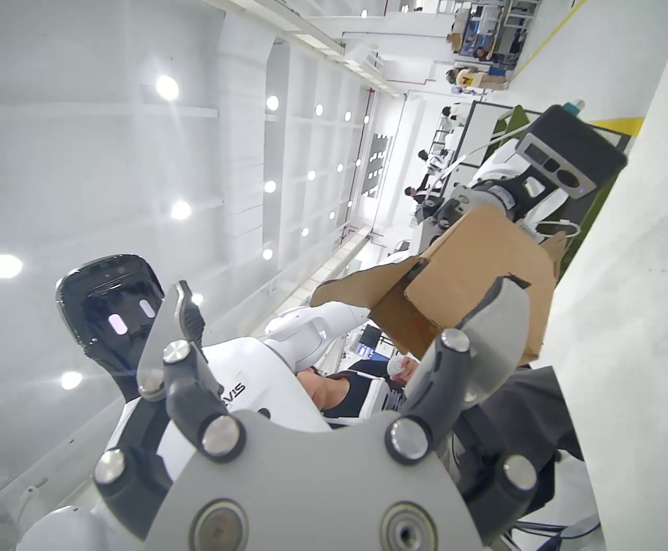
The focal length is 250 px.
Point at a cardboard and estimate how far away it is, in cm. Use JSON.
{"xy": [416, 297], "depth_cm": 16.3}
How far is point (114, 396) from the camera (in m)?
3.766
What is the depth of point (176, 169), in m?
3.682
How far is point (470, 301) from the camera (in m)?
0.151
